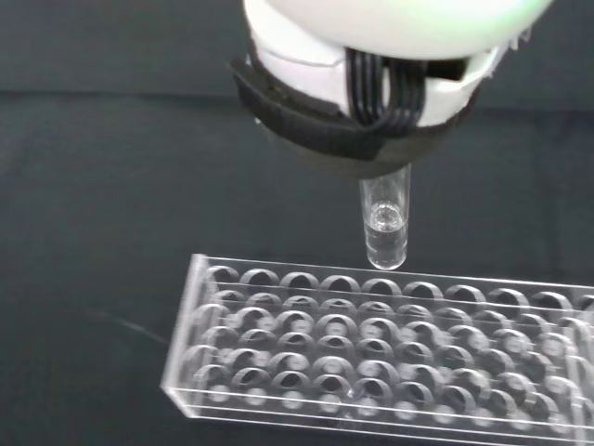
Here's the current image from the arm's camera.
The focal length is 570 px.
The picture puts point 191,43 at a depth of 54 cm.
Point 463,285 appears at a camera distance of 41 cm.
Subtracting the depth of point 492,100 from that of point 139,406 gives -12 cm.
